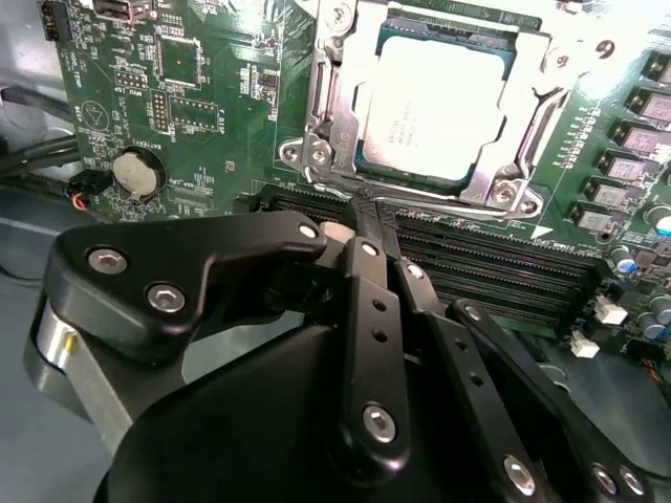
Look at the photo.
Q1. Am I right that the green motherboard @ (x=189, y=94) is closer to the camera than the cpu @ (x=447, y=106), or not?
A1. nope

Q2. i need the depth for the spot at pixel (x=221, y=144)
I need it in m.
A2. 0.168 m

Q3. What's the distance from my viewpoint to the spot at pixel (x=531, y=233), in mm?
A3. 164 mm

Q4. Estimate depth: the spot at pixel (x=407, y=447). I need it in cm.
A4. 6.1 cm

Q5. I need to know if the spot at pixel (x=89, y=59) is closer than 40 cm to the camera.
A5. yep

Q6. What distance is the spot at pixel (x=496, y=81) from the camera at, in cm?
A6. 13.0 cm

